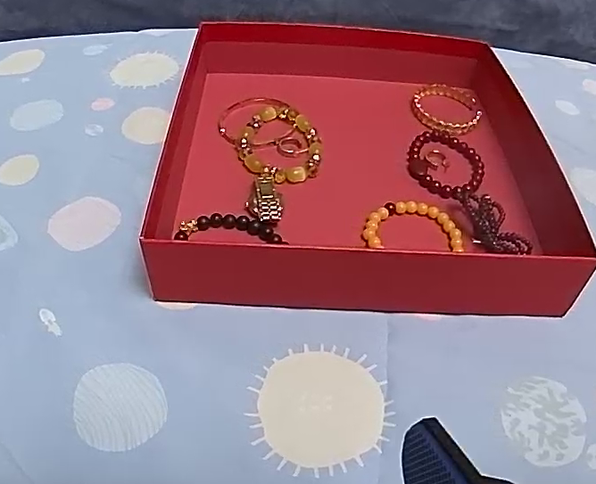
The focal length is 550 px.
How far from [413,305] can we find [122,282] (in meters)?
0.162

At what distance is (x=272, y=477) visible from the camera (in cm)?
23.0

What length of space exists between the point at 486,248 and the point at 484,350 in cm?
7.4

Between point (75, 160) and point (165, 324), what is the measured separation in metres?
0.162

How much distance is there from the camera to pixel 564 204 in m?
0.307

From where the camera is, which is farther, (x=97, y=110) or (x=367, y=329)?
(x=97, y=110)

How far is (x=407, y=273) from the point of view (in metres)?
0.271

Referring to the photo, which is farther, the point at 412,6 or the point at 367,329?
the point at 412,6

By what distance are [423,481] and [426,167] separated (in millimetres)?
296

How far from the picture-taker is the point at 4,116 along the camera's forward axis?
408mm

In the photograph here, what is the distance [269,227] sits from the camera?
0.324m

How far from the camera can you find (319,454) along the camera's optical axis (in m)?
0.239

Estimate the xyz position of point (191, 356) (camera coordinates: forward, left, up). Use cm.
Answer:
(26.9, 5.3, -5.8)

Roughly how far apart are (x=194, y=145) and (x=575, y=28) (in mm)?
867

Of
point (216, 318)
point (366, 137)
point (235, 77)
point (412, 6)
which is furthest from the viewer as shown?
point (412, 6)

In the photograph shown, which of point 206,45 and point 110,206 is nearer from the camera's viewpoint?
point 110,206

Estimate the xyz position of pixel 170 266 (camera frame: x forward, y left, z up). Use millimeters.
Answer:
(268, 63, -12)

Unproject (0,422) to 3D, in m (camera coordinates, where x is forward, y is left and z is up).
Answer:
(0.230, 0.143, -0.089)

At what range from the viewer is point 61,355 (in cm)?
26.1

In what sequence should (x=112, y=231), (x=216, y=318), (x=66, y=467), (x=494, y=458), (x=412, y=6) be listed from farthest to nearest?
(x=412, y=6)
(x=112, y=231)
(x=216, y=318)
(x=494, y=458)
(x=66, y=467)

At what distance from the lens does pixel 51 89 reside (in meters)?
0.438

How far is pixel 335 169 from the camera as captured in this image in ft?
1.225

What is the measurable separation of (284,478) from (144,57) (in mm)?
395
